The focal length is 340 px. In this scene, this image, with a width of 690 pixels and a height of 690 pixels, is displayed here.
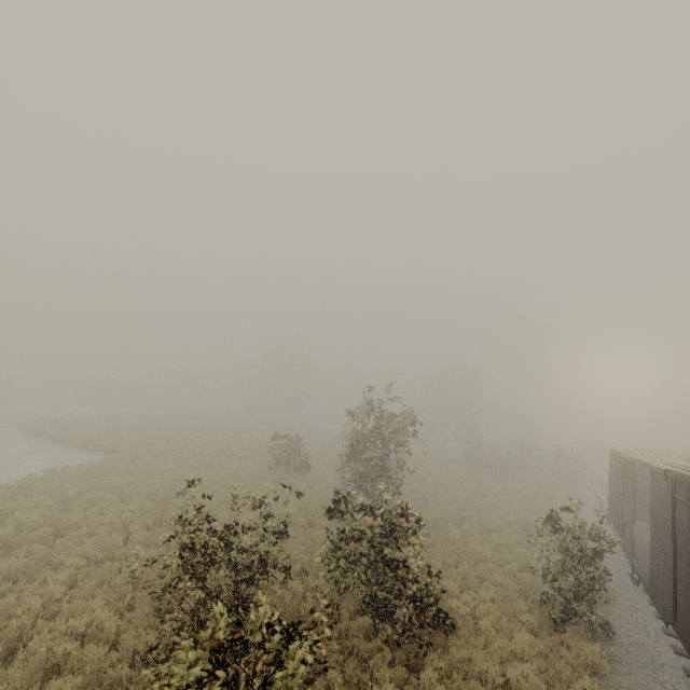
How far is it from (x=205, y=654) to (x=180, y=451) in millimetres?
24214

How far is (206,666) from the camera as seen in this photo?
396cm

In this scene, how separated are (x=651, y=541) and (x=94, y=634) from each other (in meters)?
14.9

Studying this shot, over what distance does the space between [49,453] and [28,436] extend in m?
6.06

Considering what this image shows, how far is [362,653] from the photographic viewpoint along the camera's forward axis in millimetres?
7910

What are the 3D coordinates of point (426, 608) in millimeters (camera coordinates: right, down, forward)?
(1970, 6381, 8352)

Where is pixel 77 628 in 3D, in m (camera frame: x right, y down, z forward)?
(-5.82, 6.14, 7.49)

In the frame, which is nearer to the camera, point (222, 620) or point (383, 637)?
point (222, 620)

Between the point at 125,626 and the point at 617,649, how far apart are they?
12513 millimetres

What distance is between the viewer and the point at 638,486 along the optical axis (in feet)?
60.8

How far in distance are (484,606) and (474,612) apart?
776 millimetres

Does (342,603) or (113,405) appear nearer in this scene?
(342,603)

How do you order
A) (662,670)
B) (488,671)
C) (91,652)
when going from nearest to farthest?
1. (91,652)
2. (488,671)
3. (662,670)

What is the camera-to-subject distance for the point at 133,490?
55.0ft

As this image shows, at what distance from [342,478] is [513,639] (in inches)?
406

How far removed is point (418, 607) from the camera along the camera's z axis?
7.85 meters

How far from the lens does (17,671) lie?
20.5 ft

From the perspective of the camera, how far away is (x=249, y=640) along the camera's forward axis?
15.4ft

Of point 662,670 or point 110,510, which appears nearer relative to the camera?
point 662,670

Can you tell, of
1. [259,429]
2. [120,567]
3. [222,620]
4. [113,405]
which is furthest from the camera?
[113,405]

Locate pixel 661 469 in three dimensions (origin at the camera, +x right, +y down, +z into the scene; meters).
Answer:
(8.28, 3.26, 9.03)

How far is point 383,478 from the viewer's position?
16797 mm

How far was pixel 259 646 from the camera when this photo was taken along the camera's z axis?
164 inches
